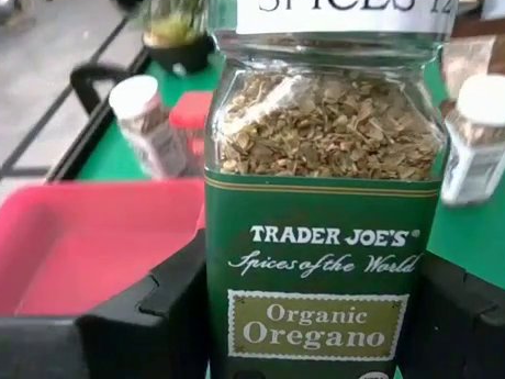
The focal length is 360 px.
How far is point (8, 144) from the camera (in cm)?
209.6
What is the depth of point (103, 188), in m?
0.316
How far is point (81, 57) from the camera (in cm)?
276.7
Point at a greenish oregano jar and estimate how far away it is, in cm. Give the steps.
Location: (328, 203)
Opposite edges: (206, 177), (440, 184)
Span in the image = sqrt((440 - 206)^2 + (184 - 177)^2) = 234 px
Actual span ≈ 4.0 cm
Depth = focal length * actual span / span in the image = 360 * 4.0 / 234 = 6.2 cm
